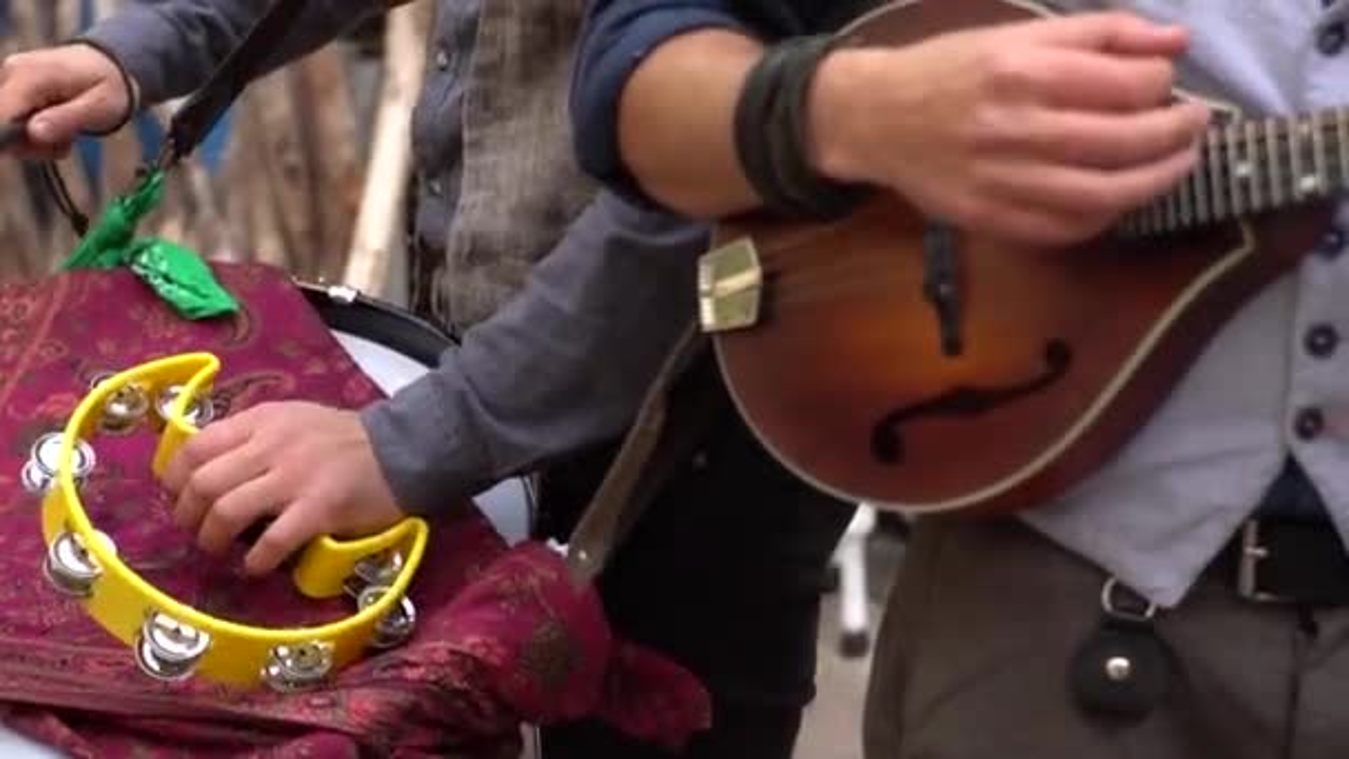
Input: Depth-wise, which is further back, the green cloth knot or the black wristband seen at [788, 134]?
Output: the green cloth knot
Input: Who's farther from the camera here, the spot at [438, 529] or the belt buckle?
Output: the spot at [438, 529]
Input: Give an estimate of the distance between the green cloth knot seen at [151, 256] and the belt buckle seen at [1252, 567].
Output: roughly 0.75 m
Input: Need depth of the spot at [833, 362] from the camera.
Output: roughly 1.75 m
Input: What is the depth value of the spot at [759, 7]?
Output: roughly 1.78 m
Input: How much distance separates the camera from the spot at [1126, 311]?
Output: roughly 1.68 m
